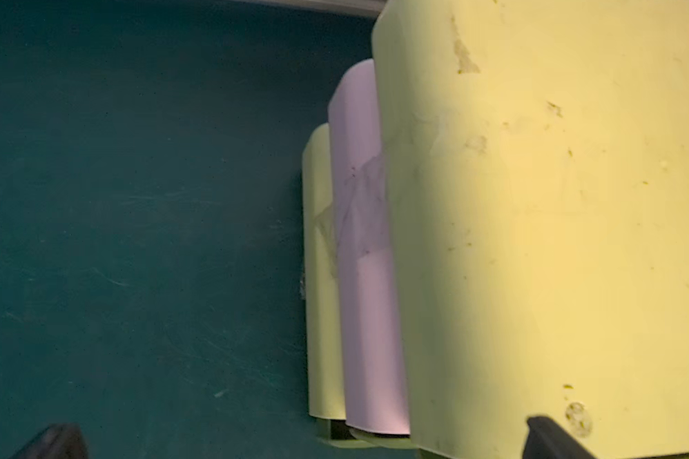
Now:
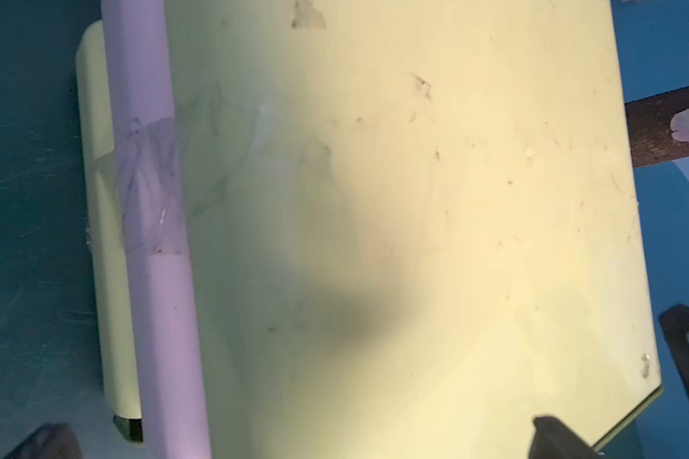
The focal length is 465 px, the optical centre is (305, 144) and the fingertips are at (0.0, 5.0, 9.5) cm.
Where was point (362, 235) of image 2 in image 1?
[511, 192]
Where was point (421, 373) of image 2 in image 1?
[565, 292]
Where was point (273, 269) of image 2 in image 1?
[449, 211]
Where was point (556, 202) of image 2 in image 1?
out of view
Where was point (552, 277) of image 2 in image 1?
out of view
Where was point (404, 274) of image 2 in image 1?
[546, 223]
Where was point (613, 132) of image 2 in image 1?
out of view
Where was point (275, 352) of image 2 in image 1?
[453, 264]
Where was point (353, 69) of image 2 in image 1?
[498, 88]
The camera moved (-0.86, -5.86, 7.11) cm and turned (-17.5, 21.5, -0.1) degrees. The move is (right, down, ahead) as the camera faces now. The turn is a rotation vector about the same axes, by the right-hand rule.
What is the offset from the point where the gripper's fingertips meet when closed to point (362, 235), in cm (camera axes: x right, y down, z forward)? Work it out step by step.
Same point in image 1: (511, 192)
Lens distortion: small
With the camera's turn undone = (511, 192) rotated by (17.5, -21.5, 0.1) degrees = (325, 49)
Shift in y = 49 - 235 = -186 px
Pixels from centre = 49 - 144 = -95 px
Depth = (focal length · move down - pixels from centre · move ahead) / shift = (465 · (-5.86) - (-95) · 7.11) / (-186) = (-2724.9 - (-675.45)) / (-186) = -2049.45 / (-186) = 11.0 cm
Right of the camera ≈ 1.3 cm
Down from the camera ≈ 2.0 cm
From the fingertips = (right, down, depth) - fingertips = (1.3, 2.0, 11.0) - (0.0, 5.0, 9.5) = (1.3, -3.0, 1.5) cm
Between the fingers? no
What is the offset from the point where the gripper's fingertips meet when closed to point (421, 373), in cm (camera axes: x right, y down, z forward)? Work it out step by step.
Same point in image 1: (565, 292)
Lens distortion: small
With the camera's turn undone = (565, 292) rotated by (17.5, -21.5, 0.1) degrees = (361, 136)
Shift in y = 136 - 373 = -237 px
Pixels from centre = 136 - 144 = -8 px
Depth = (focal length · move down - pixels from centre · move ahead) / shift = (465 · (-5.86) - (-8) · 7.11) / (-237) = (-2724.9 - (-56.88)) / (-237) = -2668.02 / (-237) = 11.3 cm
Right of the camera ≈ 2.8 cm
Down from the camera ≈ 5.2 cm
From the fingertips = (right, down, depth) - fingertips = (2.8, 5.2, 11.3) - (0.0, 5.0, 9.5) = (2.8, 0.2, 1.8) cm
Between the fingers? maybe
